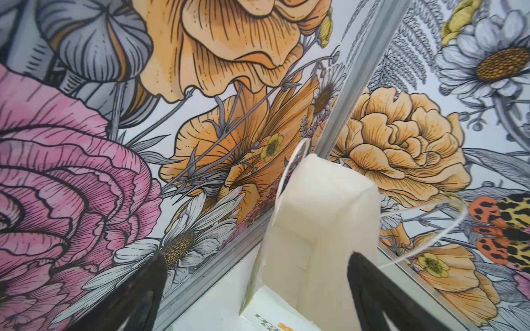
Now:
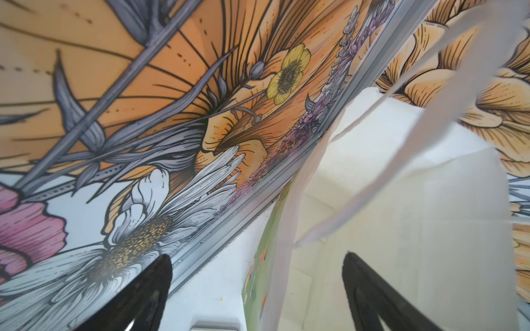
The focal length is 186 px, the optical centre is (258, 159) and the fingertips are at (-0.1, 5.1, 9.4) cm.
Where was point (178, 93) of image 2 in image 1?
[223, 154]
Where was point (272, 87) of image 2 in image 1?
[263, 152]
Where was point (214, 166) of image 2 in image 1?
[227, 198]
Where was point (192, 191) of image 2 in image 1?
[211, 216]
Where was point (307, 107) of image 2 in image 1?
[285, 165]
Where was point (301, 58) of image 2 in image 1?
[278, 139]
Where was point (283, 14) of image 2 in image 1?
[269, 121]
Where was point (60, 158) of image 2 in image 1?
[179, 178]
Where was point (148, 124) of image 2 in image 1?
[208, 167]
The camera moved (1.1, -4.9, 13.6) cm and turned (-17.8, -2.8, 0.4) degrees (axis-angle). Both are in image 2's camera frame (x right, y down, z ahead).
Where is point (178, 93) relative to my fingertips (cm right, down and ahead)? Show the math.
Match in image 1: (223, 154)
Lens distortion: small
Without the rotation = (223, 154) rotated by (17.8, 2.8, -0.4) degrees = (230, 94)
Parallax in x = 230 − 178 = 52 px
Pixels from centre = 230 − 258 = -28 px
Depth = (focal length × move right − pixels from centre × move ahead) ÷ parallax = (186 × 1.1 − (-28) × 13.6) ÷ 52 = (204.6 − (-380.8)) ÷ 52 = 585.4 ÷ 52 = 11.3 cm
Right of the camera ≈ -4.8 cm
Down from the camera ≈ -3.8 cm
From the fingertips = (right, down, depth) − fingertips = (-4.8, -3.8, 11.3) − (-0.1, 5.1, 9.4) = (-4.7, -8.9, 1.9) cm
Between the fingers? no
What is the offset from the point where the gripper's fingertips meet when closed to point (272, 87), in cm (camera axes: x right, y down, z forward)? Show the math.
Match in image 1: (263, 152)
Lens distortion: small
Without the rotation = (263, 152) rotated by (17.8, 2.8, -0.4) degrees = (273, 91)
Parallax in y = 91 − 87 = 4 px, too small to triangulate
Depth ≈ 17.8 cm
Right of the camera ≈ 1.3 cm
Down from the camera ≈ -6.5 cm
From the fingertips = (right, down, depth) − fingertips = (1.3, -6.5, 17.8) − (-0.1, 5.1, 9.4) = (1.4, -11.6, 8.4) cm
Between the fingers? no
